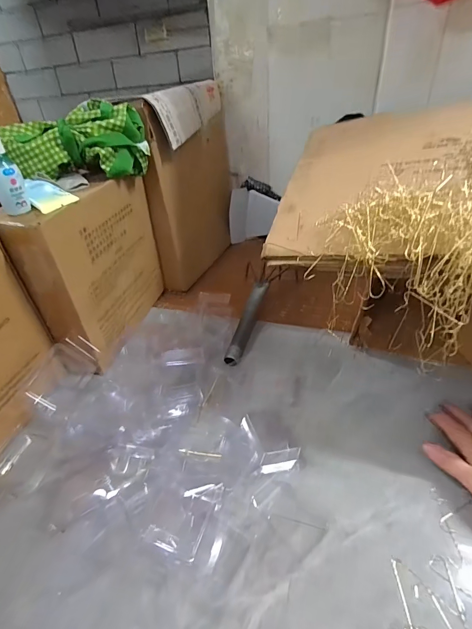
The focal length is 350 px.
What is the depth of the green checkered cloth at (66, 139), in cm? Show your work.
Endpoints: (0, 140), (146, 138)
Physical size ≈ 24.0 cm
Apparent size = √((146 - 0)² + (140 - 138)²) = 146 px
Depth = focal length × physical size / apparent size = 350 × 24.0 / 146 = 57.5 cm
